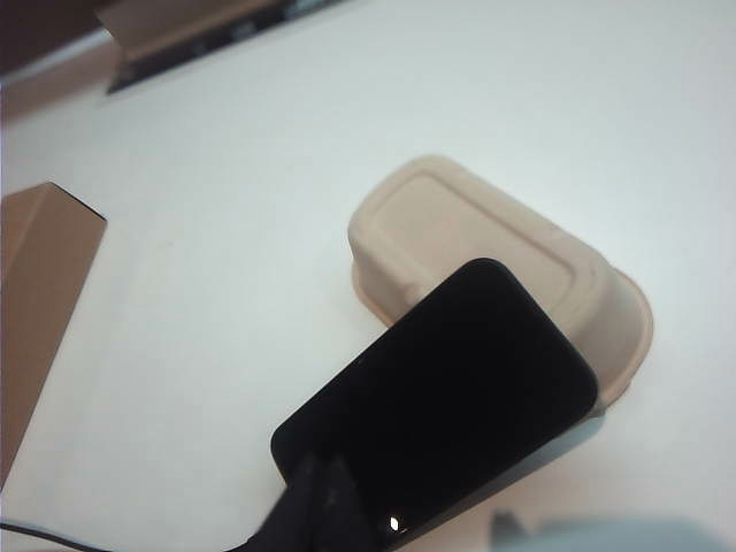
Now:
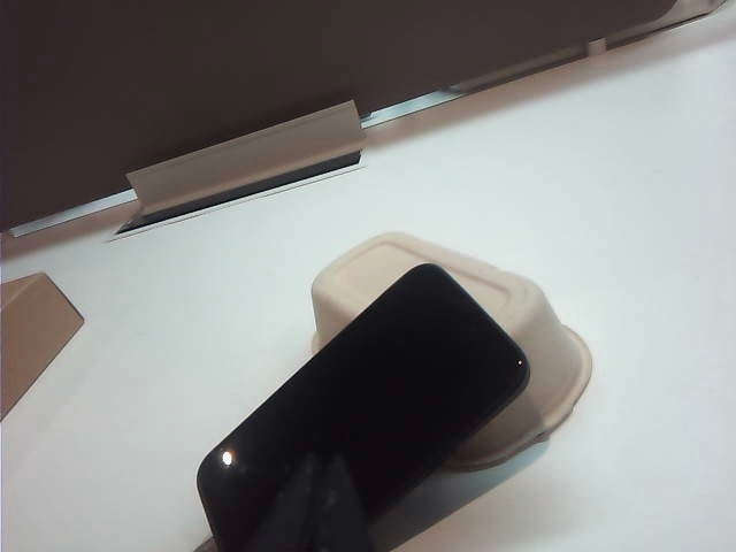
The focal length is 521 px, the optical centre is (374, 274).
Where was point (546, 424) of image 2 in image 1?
[603, 399]
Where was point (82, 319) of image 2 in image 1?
[104, 220]
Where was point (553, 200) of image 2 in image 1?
[618, 78]
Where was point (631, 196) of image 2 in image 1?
[715, 79]
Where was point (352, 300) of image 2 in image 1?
[396, 261]
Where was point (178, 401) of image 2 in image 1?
[227, 334]
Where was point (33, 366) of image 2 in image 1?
[72, 281]
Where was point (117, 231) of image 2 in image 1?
[108, 90]
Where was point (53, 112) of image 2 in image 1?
out of view
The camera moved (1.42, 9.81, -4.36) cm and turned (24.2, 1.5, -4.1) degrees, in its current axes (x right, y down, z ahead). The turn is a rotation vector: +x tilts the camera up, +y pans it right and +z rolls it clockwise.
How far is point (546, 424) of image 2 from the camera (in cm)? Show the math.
Same point in image 1: (603, 399)
Lens distortion: small
Without the rotation = (603, 399) rotated by (-24.2, -1.5, 4.1) degrees = (618, 694)
Parallax in y = 694 - 424 = 270 px
Pixels from centre = 694 - 274 = 420 px
Depth = (focal length * move down - pixels from centre * move ahead) / parallax = (521 * 9.81 - 420 * (-4.36)) / 270 = (5111.01 - (-1831.2)) / 270 = 6942.21 / 270 = 25.7 cm
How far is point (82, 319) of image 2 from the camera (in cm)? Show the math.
Same point in image 1: (104, 220)
Lens distortion: small
Without the rotation = (104, 220) rotated by (-24.2, -1.5, 4.1) degrees = (72, 425)
Parallax in y = 425 - 319 = 106 px
Pixels from centre = 425 - 274 = 151 px
Depth = (focal length * move down - pixels from centre * move ahead) / parallax = (521 * 9.81 - 151 * (-4.36)) / 106 = (5111.01 - (-658.36)) / 106 = 5769.37 / 106 = 54.4 cm
